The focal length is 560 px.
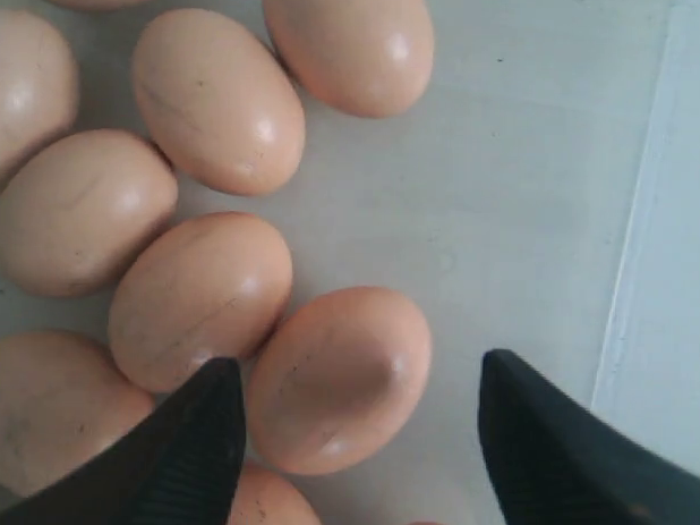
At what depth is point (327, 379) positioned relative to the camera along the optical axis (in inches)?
5.73

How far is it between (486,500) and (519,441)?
0.334ft

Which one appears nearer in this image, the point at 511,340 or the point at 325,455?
the point at 325,455

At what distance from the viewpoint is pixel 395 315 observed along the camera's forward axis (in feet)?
0.490

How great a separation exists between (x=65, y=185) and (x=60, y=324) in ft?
0.208

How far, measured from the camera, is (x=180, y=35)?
148mm

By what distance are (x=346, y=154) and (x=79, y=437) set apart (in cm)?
11.4

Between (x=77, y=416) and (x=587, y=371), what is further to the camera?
(x=587, y=371)

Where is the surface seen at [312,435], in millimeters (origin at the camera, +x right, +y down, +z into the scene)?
(-10, 45, 147)

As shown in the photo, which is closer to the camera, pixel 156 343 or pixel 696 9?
pixel 156 343

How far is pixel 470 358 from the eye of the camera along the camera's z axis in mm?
186

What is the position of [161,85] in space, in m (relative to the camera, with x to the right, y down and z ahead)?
(-0.050, -0.047, 0.147)

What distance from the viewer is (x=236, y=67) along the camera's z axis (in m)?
0.147

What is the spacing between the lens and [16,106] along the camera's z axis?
15.7 cm

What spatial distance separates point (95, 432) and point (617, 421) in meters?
0.158

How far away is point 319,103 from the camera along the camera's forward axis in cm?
18.8

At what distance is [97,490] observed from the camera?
73 mm

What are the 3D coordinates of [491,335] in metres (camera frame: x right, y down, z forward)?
(0.047, 0.024, 0.186)

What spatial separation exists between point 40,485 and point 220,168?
0.094 meters

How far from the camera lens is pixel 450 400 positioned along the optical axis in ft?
0.612

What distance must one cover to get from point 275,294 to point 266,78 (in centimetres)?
5.9
